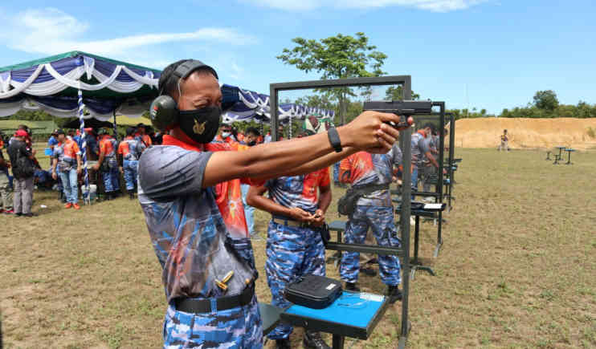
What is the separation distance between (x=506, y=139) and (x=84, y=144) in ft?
125

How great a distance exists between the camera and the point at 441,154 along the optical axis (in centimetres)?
632

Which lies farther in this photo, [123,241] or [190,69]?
[123,241]

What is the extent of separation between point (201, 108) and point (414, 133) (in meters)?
5.54

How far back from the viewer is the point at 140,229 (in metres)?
7.91

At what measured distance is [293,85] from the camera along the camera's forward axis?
3285 millimetres

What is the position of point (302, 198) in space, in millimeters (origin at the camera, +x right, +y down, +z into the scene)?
(41, 224, 3398)

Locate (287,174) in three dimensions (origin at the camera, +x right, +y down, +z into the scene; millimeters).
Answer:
(-40, 0, 1346)

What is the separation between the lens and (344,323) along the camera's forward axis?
83.0 inches

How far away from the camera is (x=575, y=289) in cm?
492

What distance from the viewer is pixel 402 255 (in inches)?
129

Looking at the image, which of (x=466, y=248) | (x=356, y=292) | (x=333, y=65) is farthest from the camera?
(x=333, y=65)

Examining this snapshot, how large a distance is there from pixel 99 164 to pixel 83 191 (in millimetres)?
912

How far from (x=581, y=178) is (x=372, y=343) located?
15.9 meters

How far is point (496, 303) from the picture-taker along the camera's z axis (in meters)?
4.56

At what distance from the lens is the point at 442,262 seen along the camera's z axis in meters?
5.96

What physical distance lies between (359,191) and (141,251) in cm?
452

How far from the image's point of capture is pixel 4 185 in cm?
910

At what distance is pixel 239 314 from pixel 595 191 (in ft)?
48.3

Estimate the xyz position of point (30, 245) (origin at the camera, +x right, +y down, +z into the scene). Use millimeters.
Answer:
(-5097, 1345, 6957)

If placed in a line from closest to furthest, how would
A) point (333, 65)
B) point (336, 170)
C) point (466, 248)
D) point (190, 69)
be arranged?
point (190, 69), point (336, 170), point (466, 248), point (333, 65)

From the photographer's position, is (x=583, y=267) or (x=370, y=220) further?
(x=583, y=267)

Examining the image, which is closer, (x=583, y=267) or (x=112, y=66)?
(x=583, y=267)
